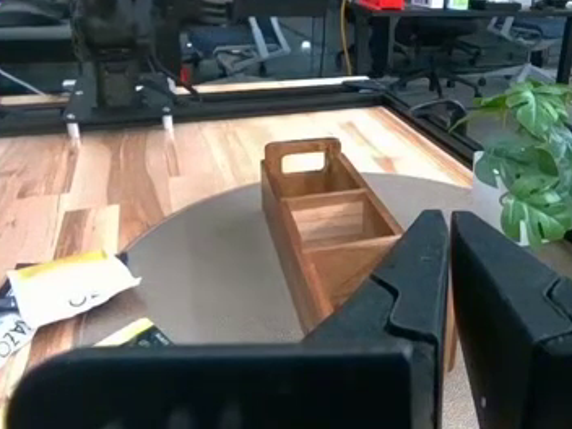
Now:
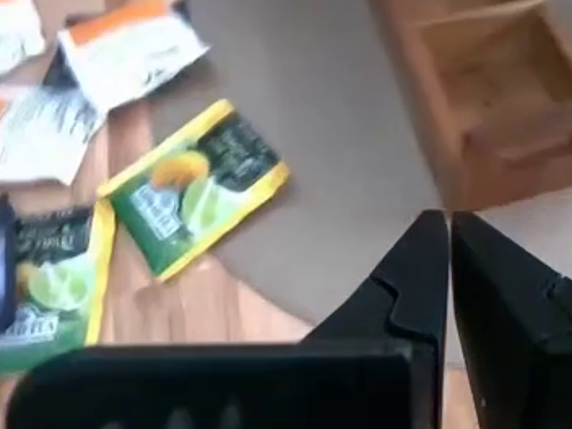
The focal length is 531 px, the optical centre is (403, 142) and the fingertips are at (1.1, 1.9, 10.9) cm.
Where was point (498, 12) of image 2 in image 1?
[369, 241]
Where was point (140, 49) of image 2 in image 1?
[80, 280]
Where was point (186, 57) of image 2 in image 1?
[119, 287]
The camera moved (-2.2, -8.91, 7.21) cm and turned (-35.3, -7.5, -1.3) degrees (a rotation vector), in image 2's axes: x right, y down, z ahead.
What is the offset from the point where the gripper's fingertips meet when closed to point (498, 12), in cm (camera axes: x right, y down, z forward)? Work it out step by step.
Same point in image 1: (369, 241)
Lens distortion: small
With the camera's turn undone = (369, 241) rotated by (35.3, 7.5, 1.3) degrees = (443, -103)
Parallax in y = -103 − 12 = -115 px
Pixels from centre = -103 − 142 = -245 px
Depth = (focal length × move down − pixels from centre × move ahead) / parallax = (531 × (-8.91) − (-245) × 7.21) / (-115) = (-4731.21 − (-1766.45)) / (-115) = -2964.76 / (-115) = 25.8 cm
Right of the camera = (x − centre x) × depth / focal length = (498 − 403) × 25.8 / 531 = 4.6 cm
Down from the camera = (y − centre y) × depth / focal length = (12 − 142) × 25.8 / 531 = -6.3 cm
From the fingertips = (right, down, depth) − fingertips = (4.6, -6.3, 25.8) − (1.1, 1.9, 10.9) = (3.5, -8.2, 14.9) cm
Between the fingers? no
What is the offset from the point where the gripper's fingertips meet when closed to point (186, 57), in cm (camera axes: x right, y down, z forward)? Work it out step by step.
Same point in image 1: (119, 287)
Lens distortion: small
With the camera's turn undone = (119, 287) rotated by (35.3, 7.5, 1.3) degrees = (198, -56)
Parallax in y = -56 − 57 = -113 px
Pixels from centre = -56 − 142 = -198 px
Depth = (focal length × move down − pixels from centre × move ahead) / parallax = (531 × (-8.91) − (-198) × 7.21) / (-113) = (-4731.21 − (-1427.58)) / (-113) = -3303.63 / (-113) = 29.2 cm
Right of the camera = (x − centre x) × depth / focal length = (186 − 403) × 29.2 / 531 = -11.9 cm
Down from the camera = (y − centre y) × depth / focal length = (57 − 142) × 29.2 / 531 = -4.7 cm
From the fingertips = (right, down, depth) − fingertips = (-11.9, -4.7, 29.2) − (1.1, 1.9, 10.9) = (-13.0, -6.6, 18.3) cm
Between the fingers? no
